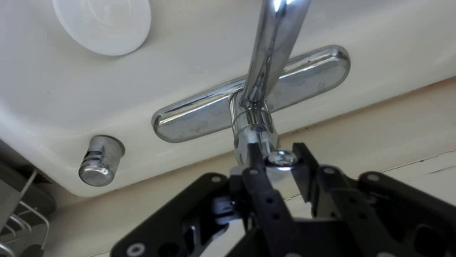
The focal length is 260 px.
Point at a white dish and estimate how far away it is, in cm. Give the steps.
Position in the image: (107, 24)
Edges: (64, 27), (149, 27)
Size in pixels = 149 - 64 = 85 px
Real size ≈ 12.7 cm
Distance = focal length × real size / size in pixels = 260 × 12.7 / 85 = 38.8 cm
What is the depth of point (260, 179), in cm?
11.8
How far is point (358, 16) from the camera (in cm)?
28.6
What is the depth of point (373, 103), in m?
0.35
